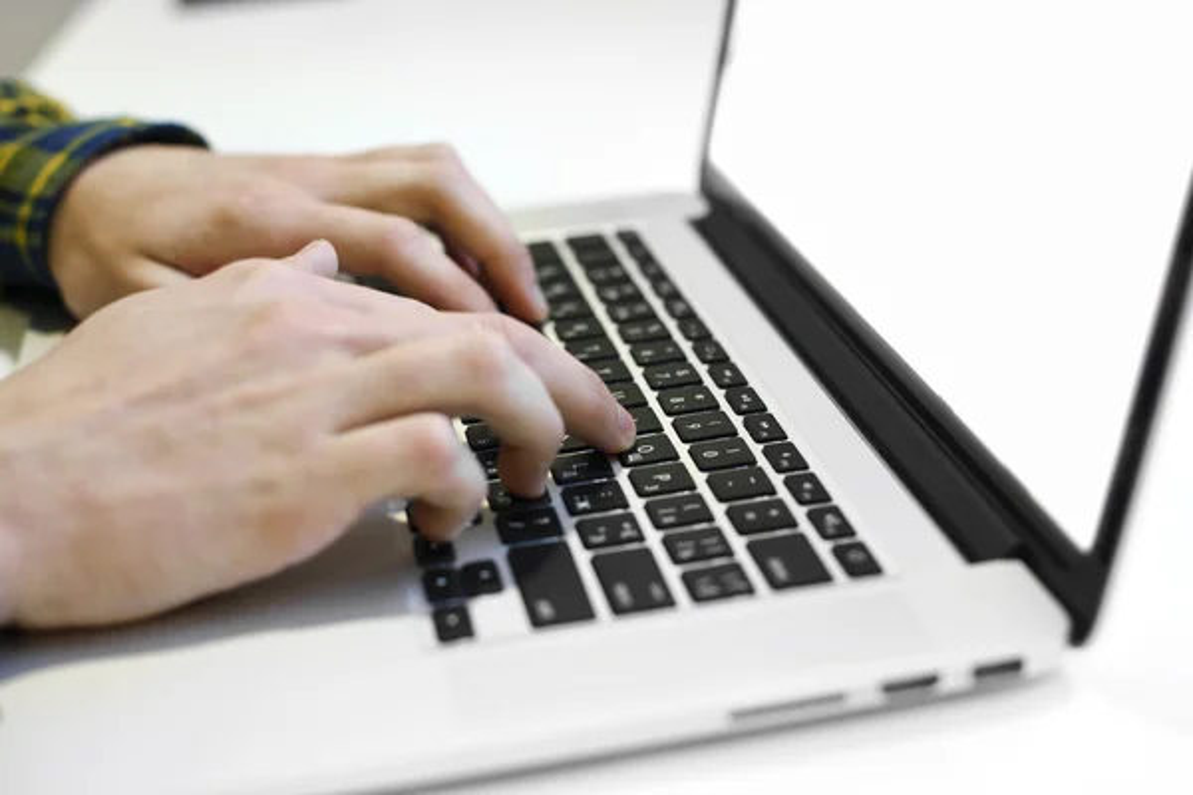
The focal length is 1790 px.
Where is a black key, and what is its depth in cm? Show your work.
Pixel: (549, 585)
Endpoints: (521, 547), (577, 621)
Apparent span = √((577 − 521)² + (621 − 547)²) = 93 px
True span ≈ 2.6 cm
Distance from the camera = focal length × true span ÷ apparent span = 1790 × 2.6 ÷ 93 = 50.0 cm
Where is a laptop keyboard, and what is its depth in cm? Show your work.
Pixel: (655, 485)
Endpoints: (631, 231), (659, 609)
Apparent span = √((659 − 631)² + (609 − 231)²) = 379 px
True span ≈ 11.5 cm
Distance from the camera = focal length × true span ÷ apparent span = 1790 × 11.5 ÷ 379 = 54.3 cm
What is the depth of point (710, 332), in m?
0.648
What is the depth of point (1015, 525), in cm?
51.5
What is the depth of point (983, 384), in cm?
53.6
